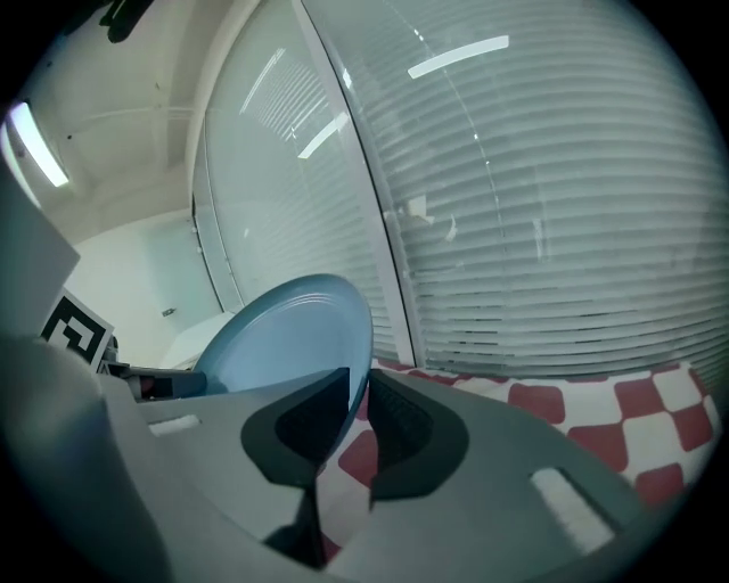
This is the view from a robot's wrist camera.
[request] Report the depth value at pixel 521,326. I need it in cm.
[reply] It's 19.8 cm away.
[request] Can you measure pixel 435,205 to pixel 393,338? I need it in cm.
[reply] Close to 25.7 cm.
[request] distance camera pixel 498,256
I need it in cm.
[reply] It's about 19.3 cm away.
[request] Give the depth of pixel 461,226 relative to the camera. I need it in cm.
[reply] 20.7 cm or so.
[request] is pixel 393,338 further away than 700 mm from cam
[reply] No
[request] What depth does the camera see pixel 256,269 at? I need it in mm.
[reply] Estimated at 645 mm.
